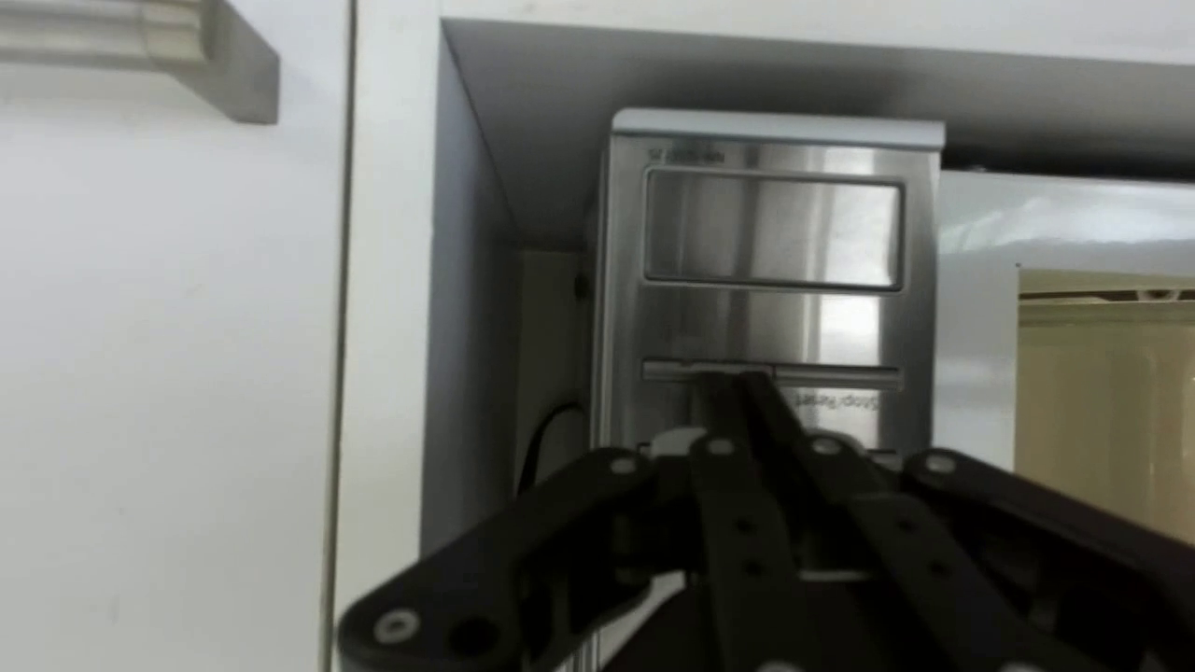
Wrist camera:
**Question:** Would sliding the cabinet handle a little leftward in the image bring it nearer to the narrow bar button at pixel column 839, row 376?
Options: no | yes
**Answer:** no

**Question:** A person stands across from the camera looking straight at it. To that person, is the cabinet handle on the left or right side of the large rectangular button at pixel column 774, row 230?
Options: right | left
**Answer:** right

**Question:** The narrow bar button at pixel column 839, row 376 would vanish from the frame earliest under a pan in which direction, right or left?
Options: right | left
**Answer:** left

